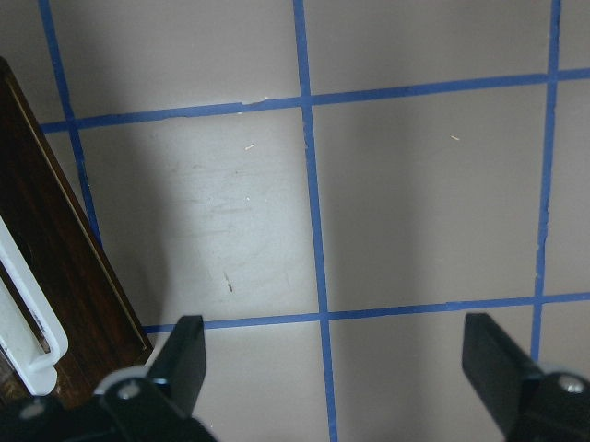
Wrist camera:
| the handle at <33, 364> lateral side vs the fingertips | left |
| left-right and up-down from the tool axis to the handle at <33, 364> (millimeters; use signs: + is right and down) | [-212, 99] |
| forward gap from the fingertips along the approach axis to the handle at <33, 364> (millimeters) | 135 |
